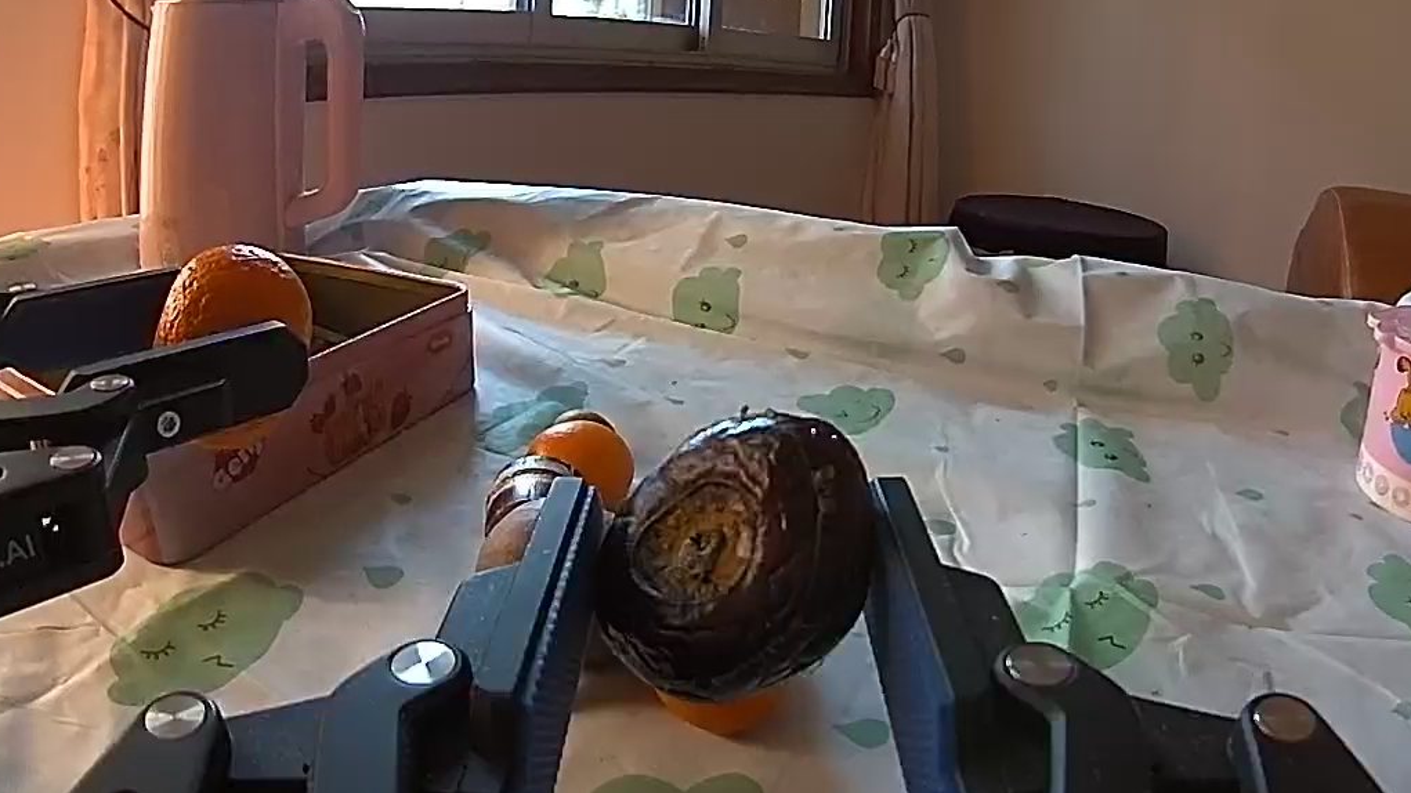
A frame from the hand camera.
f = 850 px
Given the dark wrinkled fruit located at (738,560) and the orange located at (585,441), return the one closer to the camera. I'd say the dark wrinkled fruit.
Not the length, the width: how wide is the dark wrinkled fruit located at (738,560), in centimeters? About 3.5 cm, judging by the image.
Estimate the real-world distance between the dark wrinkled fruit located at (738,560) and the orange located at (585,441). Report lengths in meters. Straight line: 0.197 m.
